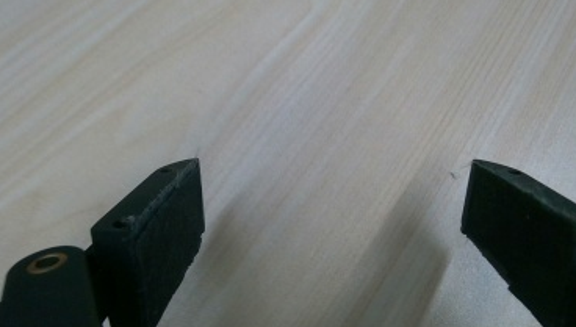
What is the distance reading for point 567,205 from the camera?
66 mm

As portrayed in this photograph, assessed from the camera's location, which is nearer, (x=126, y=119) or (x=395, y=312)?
(x=395, y=312)

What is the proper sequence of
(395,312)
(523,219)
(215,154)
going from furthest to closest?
1. (215,154)
2. (395,312)
3. (523,219)

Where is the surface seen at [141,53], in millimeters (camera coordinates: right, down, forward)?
(-59, -44, 139)

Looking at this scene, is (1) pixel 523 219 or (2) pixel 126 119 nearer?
(1) pixel 523 219

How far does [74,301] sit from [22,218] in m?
0.083

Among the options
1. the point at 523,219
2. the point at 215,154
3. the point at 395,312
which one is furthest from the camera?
the point at 215,154

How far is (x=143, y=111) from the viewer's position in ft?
0.424

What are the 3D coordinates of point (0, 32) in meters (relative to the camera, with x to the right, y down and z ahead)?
(-0.119, -0.055, 0.145)

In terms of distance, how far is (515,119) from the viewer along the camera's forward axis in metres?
0.124

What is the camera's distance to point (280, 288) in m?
0.106

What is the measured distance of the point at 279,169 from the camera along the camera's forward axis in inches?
4.71

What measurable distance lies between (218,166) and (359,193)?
0.164ft

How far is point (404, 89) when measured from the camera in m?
0.130

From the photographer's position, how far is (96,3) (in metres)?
0.149

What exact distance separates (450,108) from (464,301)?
68 mm

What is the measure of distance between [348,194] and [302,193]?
0.016m

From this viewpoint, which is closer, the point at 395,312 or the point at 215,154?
the point at 395,312

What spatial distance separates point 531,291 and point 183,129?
114 mm

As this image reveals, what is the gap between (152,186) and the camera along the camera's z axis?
3.10 inches

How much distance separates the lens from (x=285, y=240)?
111mm

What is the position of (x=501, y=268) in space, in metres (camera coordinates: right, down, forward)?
(0.051, 0.025, 0.079)

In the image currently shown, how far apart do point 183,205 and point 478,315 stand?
9.2 cm
